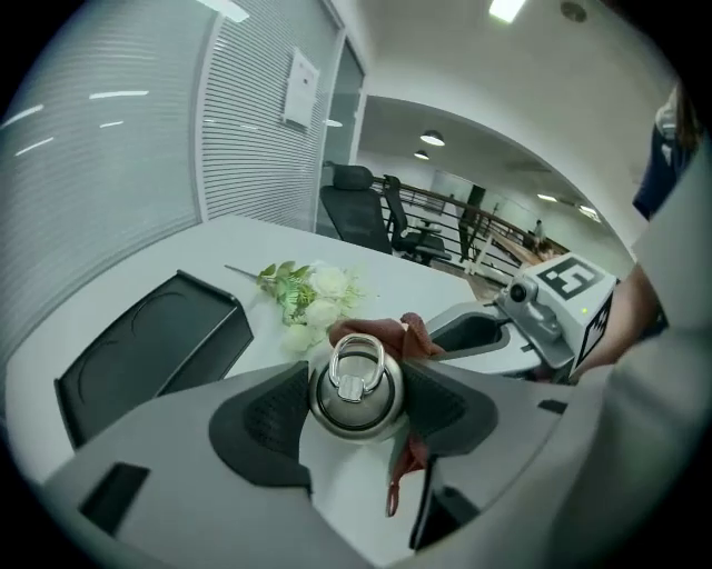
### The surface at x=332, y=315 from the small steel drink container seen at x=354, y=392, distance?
They're about 123 mm apart.

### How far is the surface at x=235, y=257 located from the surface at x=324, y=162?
About 1542 mm, straight-line.

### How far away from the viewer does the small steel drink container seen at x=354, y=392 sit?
Estimated at 74 mm.

